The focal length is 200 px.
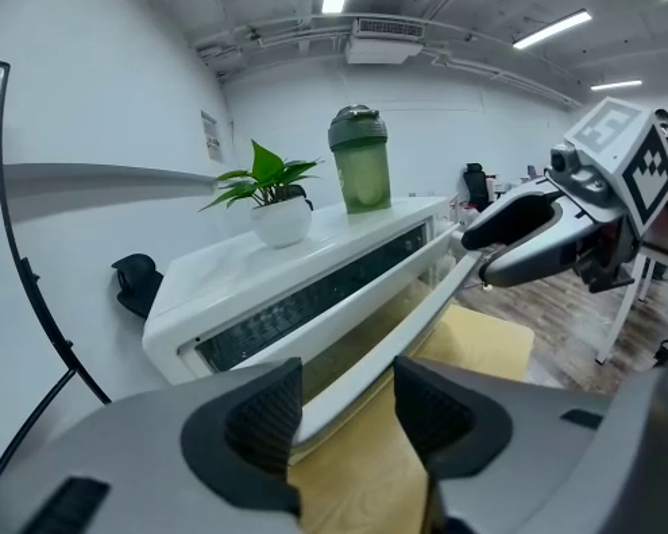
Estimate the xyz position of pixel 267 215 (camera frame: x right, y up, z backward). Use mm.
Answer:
(-60, 46, -175)

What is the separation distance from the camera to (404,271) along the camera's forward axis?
0.15m

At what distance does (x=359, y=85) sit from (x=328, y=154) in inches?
48.15

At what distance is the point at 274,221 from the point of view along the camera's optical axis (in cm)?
17.8

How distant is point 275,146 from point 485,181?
3539 mm

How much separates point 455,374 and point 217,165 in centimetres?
266.2

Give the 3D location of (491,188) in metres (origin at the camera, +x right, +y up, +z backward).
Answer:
(2.774, 1.381, -2.841)

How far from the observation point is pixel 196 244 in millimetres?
1625

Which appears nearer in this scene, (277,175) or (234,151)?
(277,175)

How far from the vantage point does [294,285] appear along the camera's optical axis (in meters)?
0.16

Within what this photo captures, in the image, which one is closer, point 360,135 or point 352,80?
point 360,135

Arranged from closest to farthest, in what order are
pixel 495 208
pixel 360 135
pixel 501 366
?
pixel 495 208 < pixel 360 135 < pixel 501 366

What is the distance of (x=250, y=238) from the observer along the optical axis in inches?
11.60

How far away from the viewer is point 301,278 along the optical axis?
0.16m

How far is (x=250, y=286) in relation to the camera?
0.461 feet

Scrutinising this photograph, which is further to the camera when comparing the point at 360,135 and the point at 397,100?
the point at 397,100

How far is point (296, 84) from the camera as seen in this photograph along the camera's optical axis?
2316 millimetres

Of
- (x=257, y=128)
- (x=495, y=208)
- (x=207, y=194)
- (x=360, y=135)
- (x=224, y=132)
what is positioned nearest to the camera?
(x=495, y=208)

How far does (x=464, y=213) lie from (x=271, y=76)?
3.60 metres

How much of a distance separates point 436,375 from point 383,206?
0.26 m

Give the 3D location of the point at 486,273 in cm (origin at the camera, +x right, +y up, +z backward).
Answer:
(11.8, -0.6, -13.4)

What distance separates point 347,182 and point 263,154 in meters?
0.15

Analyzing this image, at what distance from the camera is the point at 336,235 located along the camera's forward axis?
8.17 inches
